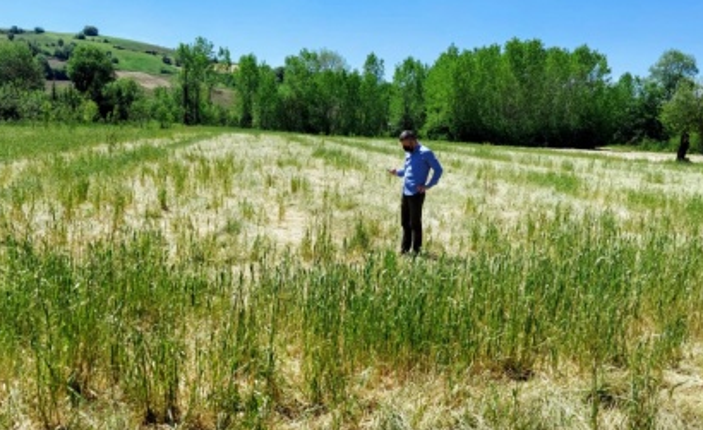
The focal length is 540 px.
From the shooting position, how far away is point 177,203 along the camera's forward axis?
11.0 meters

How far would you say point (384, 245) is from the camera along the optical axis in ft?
29.2

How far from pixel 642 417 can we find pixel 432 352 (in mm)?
1410

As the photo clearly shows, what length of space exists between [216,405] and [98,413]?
0.71 metres

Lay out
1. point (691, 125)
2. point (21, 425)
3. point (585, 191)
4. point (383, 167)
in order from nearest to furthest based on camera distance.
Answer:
1. point (21, 425)
2. point (585, 191)
3. point (383, 167)
4. point (691, 125)

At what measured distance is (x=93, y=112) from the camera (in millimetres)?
53669

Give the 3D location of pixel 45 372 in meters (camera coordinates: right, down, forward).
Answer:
(-2.01, 1.04, 3.47)

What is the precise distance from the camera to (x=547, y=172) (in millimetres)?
22881

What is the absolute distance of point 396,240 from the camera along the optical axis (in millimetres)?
9375

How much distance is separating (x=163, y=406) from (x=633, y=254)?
5.96 meters

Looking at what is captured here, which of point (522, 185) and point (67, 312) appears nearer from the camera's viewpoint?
point (67, 312)

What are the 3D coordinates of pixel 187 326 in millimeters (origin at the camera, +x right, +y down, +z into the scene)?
(-1391, 945, 4515)

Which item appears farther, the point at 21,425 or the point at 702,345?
the point at 702,345

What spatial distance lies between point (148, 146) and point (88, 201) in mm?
14780

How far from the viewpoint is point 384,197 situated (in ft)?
45.1

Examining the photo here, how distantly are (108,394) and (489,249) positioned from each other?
6.30 m

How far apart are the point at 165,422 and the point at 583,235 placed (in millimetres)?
8046

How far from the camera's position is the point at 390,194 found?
47.3 feet

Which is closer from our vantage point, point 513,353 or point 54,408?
point 54,408

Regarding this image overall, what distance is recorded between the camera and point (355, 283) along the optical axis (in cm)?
511

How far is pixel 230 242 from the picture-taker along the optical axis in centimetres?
800

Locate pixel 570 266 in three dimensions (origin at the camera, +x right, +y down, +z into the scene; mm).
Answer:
(2432, 574, 6059)

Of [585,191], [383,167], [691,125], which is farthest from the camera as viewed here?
[691,125]
